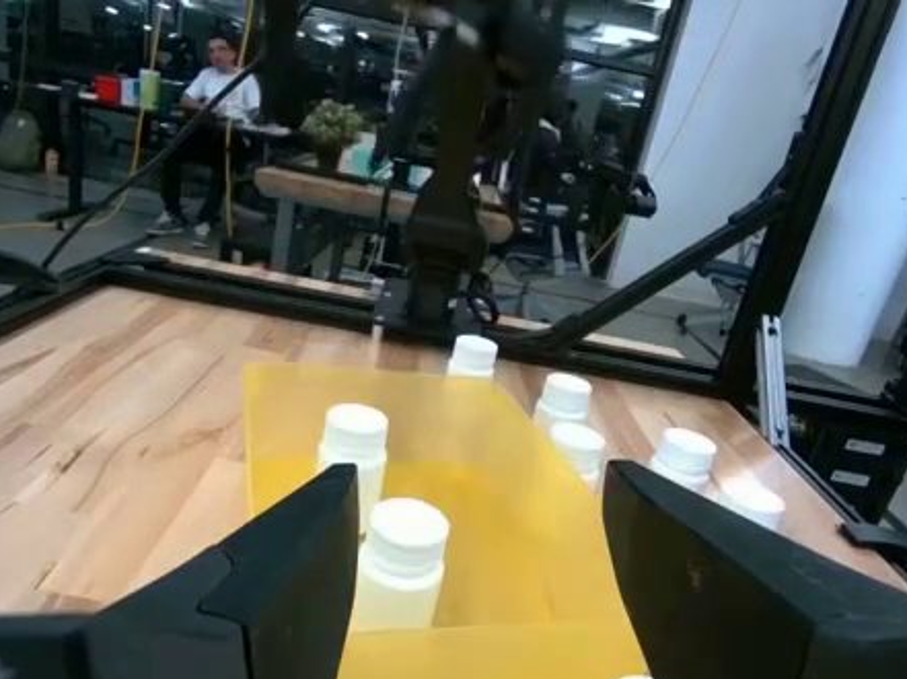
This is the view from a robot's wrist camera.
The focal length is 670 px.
Test item: indicate whether the bottle at (404, 552) is located left or right of the gripper.
left
Forward gap along the gripper's pointing direction between gripper tips and the cap at (685, 451)? (Unit: inches) Roughly is fine. Digits only.
12
Q: in the gripper's own frame, how should the end effector translate to align with the yellow basket at (521, 655)? (Unit: inches) Roughly is fine. Digits only. Use signs: + is right and up.
1, -5
Find the left/right offset of the cap at (685, 451) relative to the tips of the gripper. (Unit: inches) Roughly is fine. Digits only. Count right as positive.
6
If I want the jaws centered on the bottle at (404, 552) vertically in the wrist view, how far up or down do I go? (Unit: inches) Roughly is fine. Digits only. Count up as positive.
-4
